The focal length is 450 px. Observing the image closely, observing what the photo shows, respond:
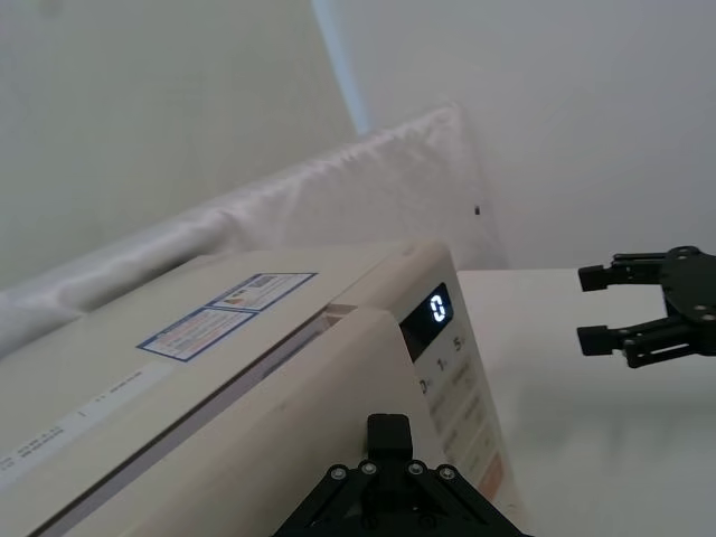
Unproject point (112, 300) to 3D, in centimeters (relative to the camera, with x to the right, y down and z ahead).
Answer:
(-22.1, 2.8, 39.1)

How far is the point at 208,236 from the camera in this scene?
460 millimetres

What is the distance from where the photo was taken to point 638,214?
76.6 centimetres

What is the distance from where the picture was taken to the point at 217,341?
215 millimetres

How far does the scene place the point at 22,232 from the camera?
446mm

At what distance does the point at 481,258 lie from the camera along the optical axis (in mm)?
889

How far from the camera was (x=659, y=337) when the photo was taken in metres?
0.247

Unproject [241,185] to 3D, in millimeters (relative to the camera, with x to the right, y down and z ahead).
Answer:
(-181, -125, 665)

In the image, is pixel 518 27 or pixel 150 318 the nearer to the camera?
pixel 150 318

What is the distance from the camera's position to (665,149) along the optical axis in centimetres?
70.5

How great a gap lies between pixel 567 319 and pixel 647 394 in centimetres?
16.9

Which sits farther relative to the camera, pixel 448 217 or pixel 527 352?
pixel 448 217

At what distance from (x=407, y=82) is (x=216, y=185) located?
0.447 m

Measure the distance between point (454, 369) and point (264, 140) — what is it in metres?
0.563

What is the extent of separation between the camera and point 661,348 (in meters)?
0.250

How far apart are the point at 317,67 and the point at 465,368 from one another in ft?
2.353

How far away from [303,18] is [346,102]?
0.547 feet

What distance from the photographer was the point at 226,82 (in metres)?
0.653

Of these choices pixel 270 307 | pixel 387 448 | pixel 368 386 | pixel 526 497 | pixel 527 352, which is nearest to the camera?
pixel 387 448

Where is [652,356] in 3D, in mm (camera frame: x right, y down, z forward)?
(166, 50, 251)

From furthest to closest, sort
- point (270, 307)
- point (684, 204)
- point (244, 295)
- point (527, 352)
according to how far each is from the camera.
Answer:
point (684, 204)
point (527, 352)
point (244, 295)
point (270, 307)

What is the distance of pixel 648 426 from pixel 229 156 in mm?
601

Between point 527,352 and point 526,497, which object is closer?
point 526,497
